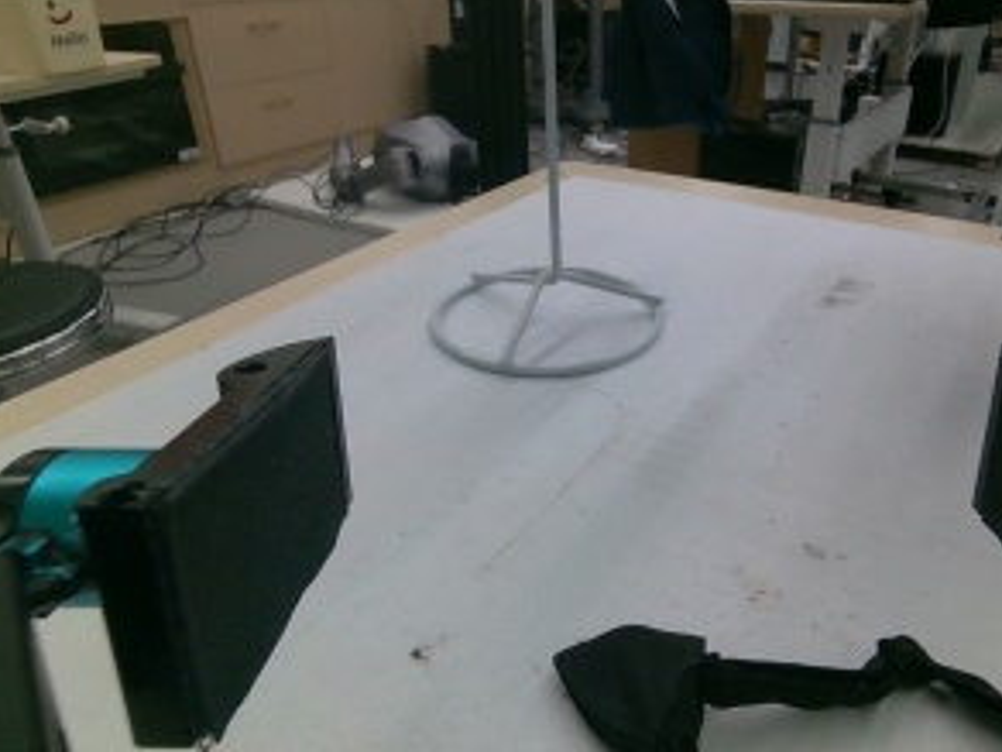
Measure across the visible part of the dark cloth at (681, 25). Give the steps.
Actual size ≈ 5.0 cm
Edges: (612, 33), (728, 21)
Size in pixels = √((728 − 612)² + (33 − 21)²) = 117 px
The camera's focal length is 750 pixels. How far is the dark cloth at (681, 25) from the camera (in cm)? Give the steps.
Depth = focal length × actual size / size in pixels = 750 × 5.0 / 117 = 32.1 cm
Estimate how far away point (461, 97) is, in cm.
295.6
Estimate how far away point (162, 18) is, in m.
2.40
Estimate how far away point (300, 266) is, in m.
2.13
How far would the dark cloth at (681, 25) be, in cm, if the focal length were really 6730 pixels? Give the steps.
Depth = focal length × actual size / size in pixels = 6730 × 5.0 / 117 = 287.6 cm
